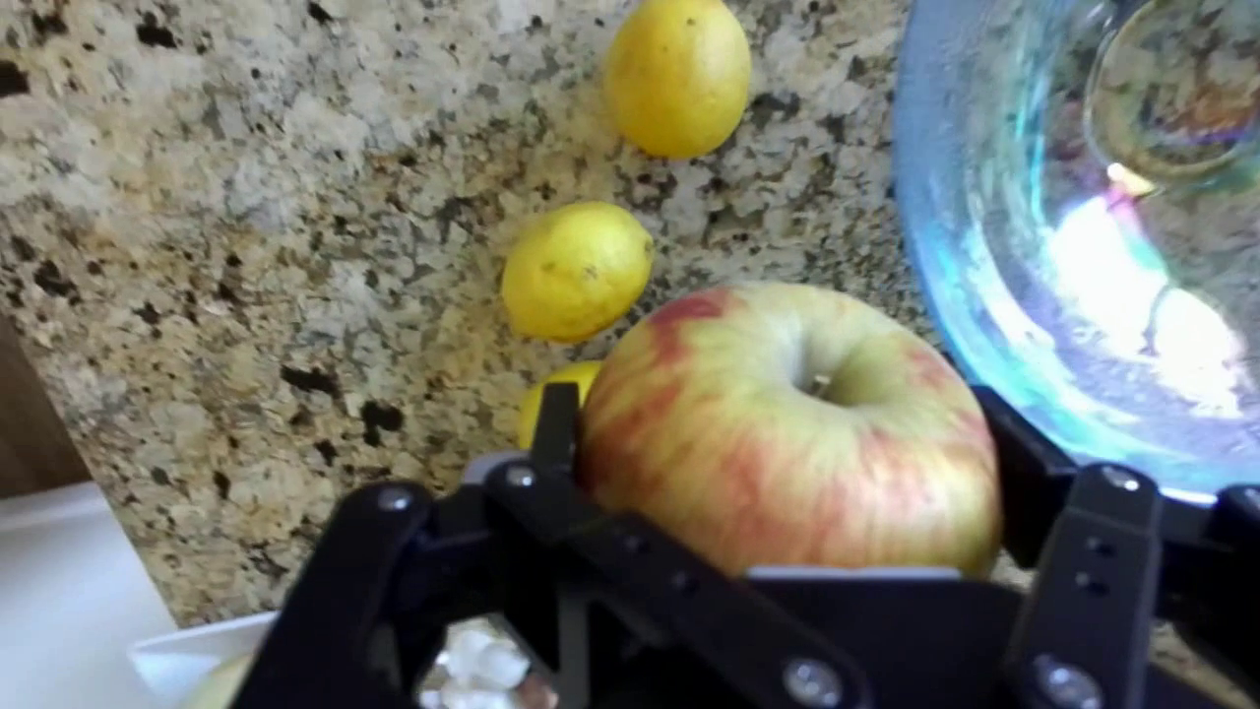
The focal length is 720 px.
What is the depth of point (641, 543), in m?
0.093
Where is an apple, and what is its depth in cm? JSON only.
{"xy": [787, 443], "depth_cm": 11.4}
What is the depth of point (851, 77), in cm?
31.3
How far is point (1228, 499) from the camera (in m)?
0.114
